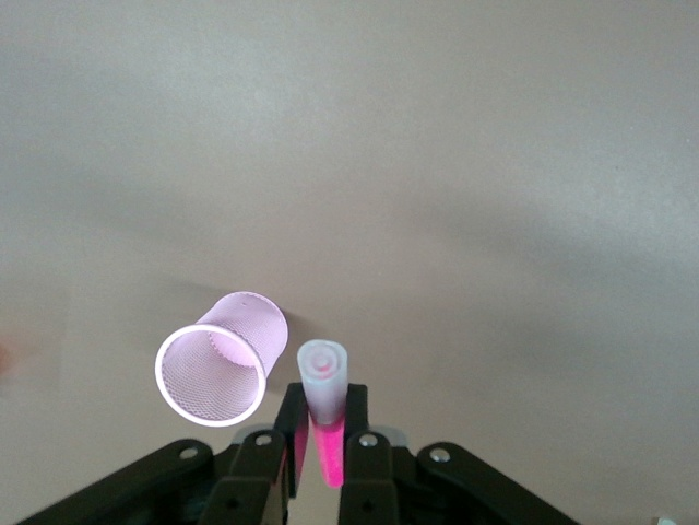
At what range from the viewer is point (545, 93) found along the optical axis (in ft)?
1.14

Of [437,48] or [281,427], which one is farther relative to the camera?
[437,48]

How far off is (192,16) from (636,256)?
44.0 centimetres

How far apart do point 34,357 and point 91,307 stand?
0.10 m

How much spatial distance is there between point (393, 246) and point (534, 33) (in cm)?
20.8

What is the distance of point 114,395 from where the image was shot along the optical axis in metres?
0.46

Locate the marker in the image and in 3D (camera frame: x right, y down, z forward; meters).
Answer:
[324, 383], at (-0.009, 0.038, 0.139)

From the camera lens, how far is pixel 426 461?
0.11 m

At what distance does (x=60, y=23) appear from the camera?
1.193ft

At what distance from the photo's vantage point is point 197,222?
0.40 m

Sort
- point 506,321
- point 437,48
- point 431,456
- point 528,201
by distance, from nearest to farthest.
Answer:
point 431,456
point 437,48
point 528,201
point 506,321

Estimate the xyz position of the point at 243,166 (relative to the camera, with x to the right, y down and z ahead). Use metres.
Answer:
(-0.099, -0.091, 0.383)

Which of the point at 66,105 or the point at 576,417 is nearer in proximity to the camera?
the point at 66,105

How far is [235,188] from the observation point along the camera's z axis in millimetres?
389

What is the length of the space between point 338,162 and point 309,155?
26 mm

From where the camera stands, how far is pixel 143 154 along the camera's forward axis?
0.39 metres

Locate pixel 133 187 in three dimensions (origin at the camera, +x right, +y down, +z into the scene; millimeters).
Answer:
(-206, -75, 396)

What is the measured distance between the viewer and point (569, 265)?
15.12 inches
